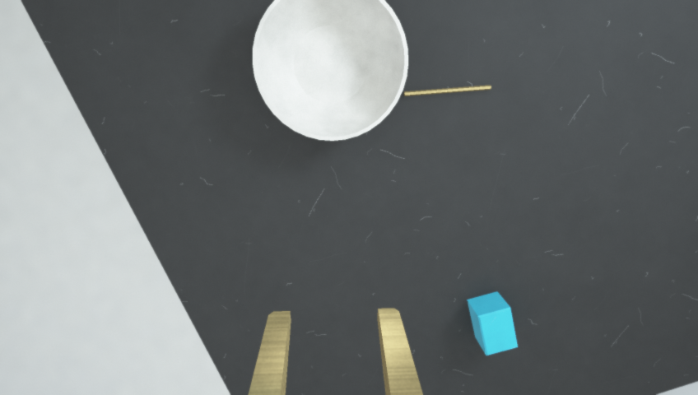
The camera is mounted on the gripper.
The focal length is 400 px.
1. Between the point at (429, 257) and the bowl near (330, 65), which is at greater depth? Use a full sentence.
Of the point at (429, 257) and the bowl near (330, 65), the one farther from the camera is the point at (429, 257).
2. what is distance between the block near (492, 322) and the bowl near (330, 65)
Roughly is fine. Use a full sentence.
Measured in 3D, the distance from the block near (492, 322) to the bowl near (330, 65) is 0.29 metres.
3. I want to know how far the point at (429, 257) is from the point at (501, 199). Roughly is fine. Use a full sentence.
Taking depth into account, the point at (429, 257) and the point at (501, 199) are 0.09 metres apart.
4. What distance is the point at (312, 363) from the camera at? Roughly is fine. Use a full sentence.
Relative to the camera, the point at (312, 363) sits at a depth of 0.44 metres.
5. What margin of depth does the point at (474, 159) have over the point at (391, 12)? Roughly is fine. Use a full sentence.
The additional distance from the camera to the point at (474, 159), beyond the point at (391, 12), is 0.08 metres.
